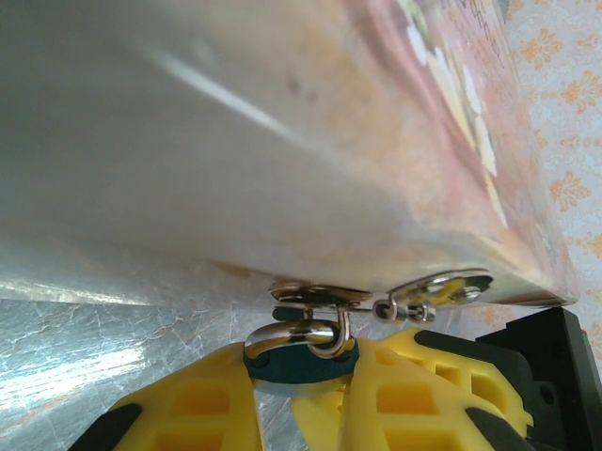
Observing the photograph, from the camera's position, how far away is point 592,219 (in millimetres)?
526

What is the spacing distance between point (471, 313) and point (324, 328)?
639 millimetres

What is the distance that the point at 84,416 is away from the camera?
0.520 feet

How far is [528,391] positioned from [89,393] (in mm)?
169

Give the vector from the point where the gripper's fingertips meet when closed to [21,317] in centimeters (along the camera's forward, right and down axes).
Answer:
(4.2, -10.3, -0.1)

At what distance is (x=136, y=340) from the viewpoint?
0.563ft

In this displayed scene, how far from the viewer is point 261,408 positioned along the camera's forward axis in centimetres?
7.3

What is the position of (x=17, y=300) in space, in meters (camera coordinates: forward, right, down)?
(0.134, -0.102, 0.027)

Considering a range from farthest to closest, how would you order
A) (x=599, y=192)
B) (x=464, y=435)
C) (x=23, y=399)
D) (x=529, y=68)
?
(x=529, y=68)
(x=599, y=192)
(x=23, y=399)
(x=464, y=435)

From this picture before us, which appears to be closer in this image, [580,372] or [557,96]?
[580,372]

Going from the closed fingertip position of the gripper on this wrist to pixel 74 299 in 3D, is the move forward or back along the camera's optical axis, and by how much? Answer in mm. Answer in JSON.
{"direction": "forward", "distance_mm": 54}

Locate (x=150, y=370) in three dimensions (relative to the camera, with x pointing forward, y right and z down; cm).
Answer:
(17.9, -7.1, 7.0)

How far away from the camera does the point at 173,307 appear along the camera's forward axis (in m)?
0.18

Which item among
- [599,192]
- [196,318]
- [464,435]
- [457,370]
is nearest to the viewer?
[464,435]

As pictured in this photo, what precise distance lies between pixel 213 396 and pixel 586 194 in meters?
0.64

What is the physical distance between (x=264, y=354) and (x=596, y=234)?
621 millimetres

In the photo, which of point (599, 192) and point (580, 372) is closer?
point (580, 372)

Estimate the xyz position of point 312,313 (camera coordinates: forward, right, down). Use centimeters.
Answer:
(7.9, 0.3, 1.9)

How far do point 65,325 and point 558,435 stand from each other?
0.18 meters

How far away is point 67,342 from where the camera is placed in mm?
149

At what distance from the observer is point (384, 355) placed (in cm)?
7.9

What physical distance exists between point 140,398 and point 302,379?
0.098 feet

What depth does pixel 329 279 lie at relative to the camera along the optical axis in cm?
7.4

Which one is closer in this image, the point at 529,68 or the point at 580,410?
the point at 580,410

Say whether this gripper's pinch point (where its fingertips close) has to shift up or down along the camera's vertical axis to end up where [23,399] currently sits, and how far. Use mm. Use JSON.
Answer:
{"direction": "down", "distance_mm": 32}

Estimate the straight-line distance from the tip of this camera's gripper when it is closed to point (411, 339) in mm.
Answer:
44

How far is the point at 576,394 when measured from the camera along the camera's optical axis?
118 millimetres
